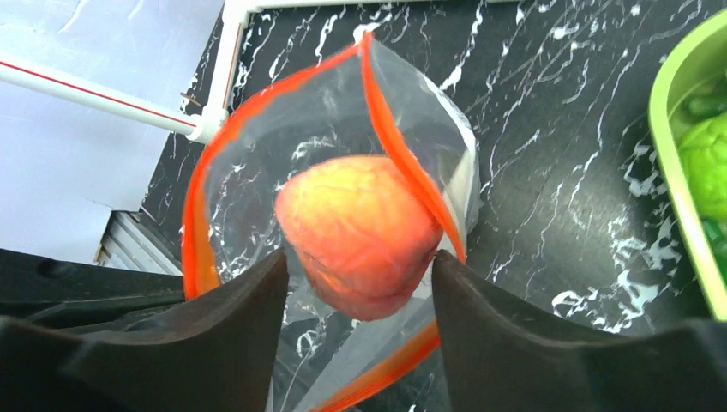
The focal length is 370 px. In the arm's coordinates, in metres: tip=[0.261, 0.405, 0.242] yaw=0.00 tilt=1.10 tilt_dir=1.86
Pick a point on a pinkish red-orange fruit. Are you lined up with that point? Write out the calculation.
Pinkish red-orange fruit: pixel (362, 232)
Spot straight below the gripper: (359, 257)
Gap right in the picture ≈ 0.014 m
Gap up in the picture ≈ 0.008 m
Picture right, in the arm's axes = (cos(yaw), sin(yaw)) = (cos(0.00), sin(0.00)) = (1.000, 0.000)
Picture up, in the arm's axes = (-sin(yaw), cos(yaw)) = (0.000, 1.000)
Move = gap right × picture right + gap up × picture up = 0.014 × (1.000, 0.000) + 0.008 × (0.000, 1.000) = (0.014, 0.008) m
Target = tip + move = (0.261, 0.405) + (0.014, 0.008) = (0.275, 0.413) m
Distance to move = √(0.014² + 0.008²) = 0.016 m
Lined up (within 0.02 m)? 0.016 < 0.02, so yes
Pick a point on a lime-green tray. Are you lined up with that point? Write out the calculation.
Lime-green tray: pixel (693, 69)
Spot straight below the gripper: (359, 257)
Gap right in the picture ≈ 0.155 m
Gap up in the picture ≈ 0.120 m
Picture right, in the arm's axes = (cos(yaw), sin(yaw)) = (cos(0.00), sin(0.00)) = (1.000, 0.000)
Picture up, in the arm's axes = (-sin(yaw), cos(yaw)) = (0.000, 1.000)
Move = gap right × picture right + gap up × picture up = 0.155 × (1.000, 0.000) + 0.120 × (0.000, 1.000) = (0.155, 0.120) m
Target = tip + move = (0.261, 0.405) + (0.155, 0.120) = (0.416, 0.525) m
Distance to move = √(0.155² + 0.120²) = 0.196 m
Lined up (within 0.02 m)? 0.196 ≥ 0.02, so no
